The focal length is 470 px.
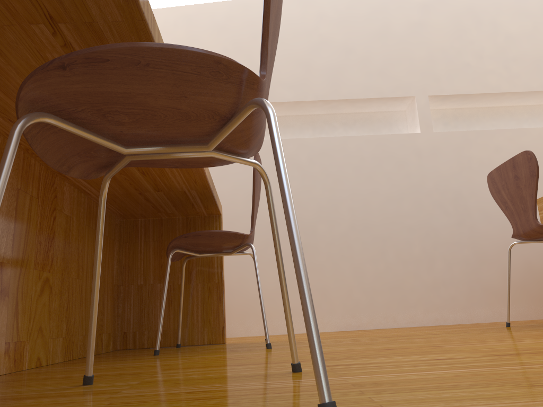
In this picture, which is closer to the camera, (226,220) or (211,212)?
(211,212)

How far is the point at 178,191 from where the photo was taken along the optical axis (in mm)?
1694

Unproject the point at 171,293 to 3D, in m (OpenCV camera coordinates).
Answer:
(-0.43, 0.39, 2.02)

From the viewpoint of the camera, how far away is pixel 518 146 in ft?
9.96

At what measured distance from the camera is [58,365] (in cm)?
128

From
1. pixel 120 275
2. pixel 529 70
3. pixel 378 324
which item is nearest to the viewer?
pixel 120 275

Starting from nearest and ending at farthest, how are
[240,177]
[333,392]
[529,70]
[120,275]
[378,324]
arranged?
[333,392]
[120,275]
[378,324]
[240,177]
[529,70]

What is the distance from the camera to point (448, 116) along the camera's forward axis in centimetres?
332

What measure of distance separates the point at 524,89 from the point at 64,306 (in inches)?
121

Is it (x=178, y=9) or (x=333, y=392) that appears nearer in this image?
(x=333, y=392)

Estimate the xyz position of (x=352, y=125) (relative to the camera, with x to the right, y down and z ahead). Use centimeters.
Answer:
(57, -54, 328)

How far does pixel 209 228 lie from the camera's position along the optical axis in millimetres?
2092

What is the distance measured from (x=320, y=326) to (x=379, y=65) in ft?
5.74

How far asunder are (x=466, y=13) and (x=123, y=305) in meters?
2.94

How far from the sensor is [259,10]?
3.24m

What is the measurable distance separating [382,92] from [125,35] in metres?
2.57

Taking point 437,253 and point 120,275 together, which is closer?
point 120,275

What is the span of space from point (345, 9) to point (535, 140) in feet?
5.04

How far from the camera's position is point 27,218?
4.10ft

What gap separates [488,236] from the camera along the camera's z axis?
2.89 m

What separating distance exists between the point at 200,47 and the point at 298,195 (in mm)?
1216

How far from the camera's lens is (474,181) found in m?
2.97

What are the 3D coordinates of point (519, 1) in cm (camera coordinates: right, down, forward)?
(174, -141, 330)
